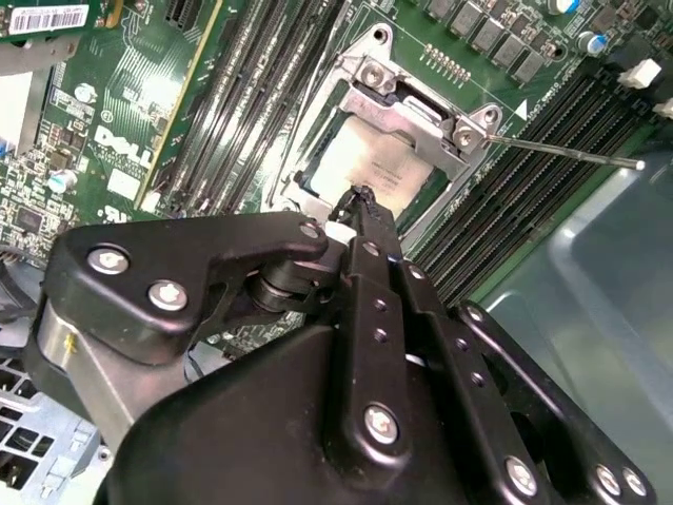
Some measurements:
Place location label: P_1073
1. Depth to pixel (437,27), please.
15.7 centimeters
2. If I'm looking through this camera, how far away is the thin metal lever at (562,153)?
13.1 centimeters
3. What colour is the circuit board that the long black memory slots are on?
Green
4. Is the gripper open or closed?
Closed, or nearly closed
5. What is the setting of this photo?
It is the inside of an opened computer, with its electronics exposed.
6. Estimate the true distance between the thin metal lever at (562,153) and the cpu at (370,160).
7.5 centimeters
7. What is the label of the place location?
P_1073
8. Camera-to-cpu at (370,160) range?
17.9 centimeters
